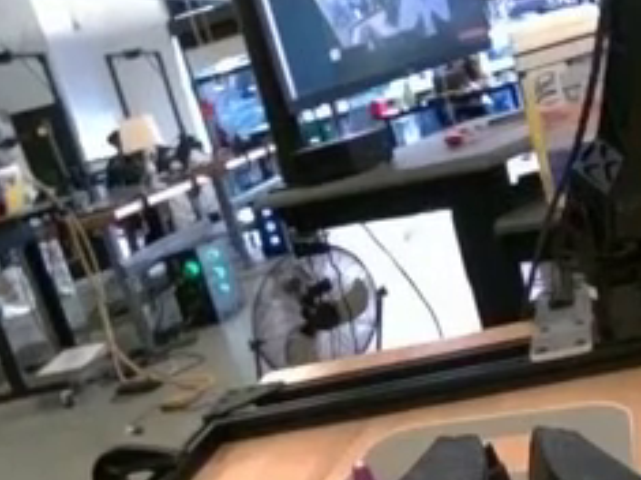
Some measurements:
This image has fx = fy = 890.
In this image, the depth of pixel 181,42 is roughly 5.13m.
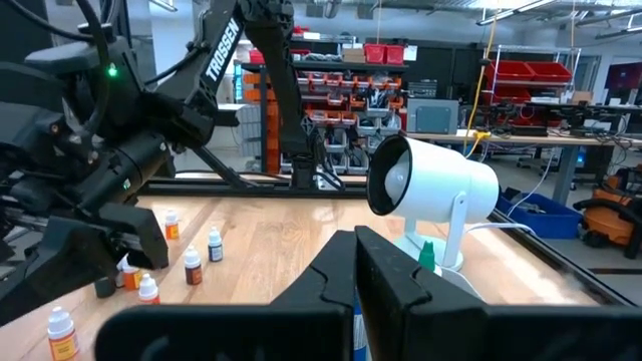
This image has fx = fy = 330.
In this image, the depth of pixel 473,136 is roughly 2.25m.
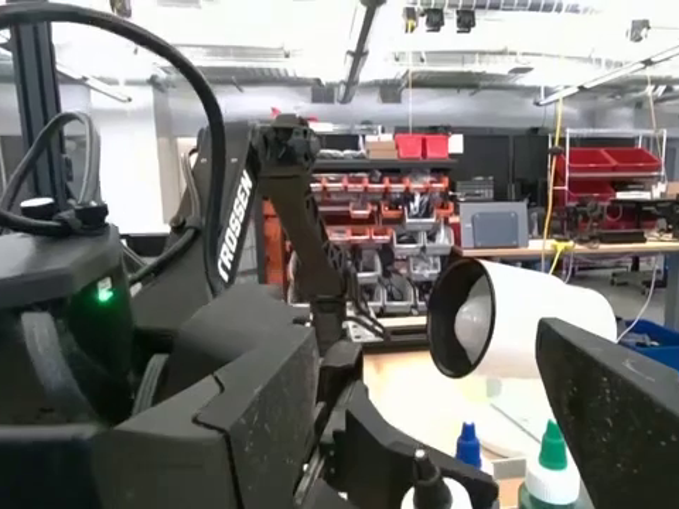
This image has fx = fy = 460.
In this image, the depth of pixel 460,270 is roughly 0.44m.
